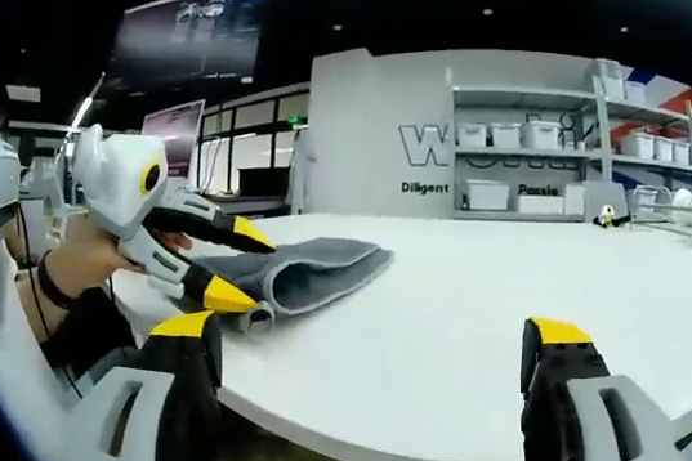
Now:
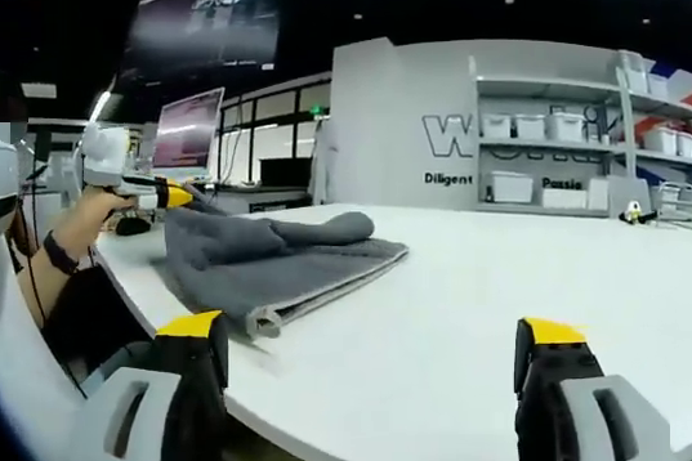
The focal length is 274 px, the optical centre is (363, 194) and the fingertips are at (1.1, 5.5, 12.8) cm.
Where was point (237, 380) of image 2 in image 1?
[234, 373]
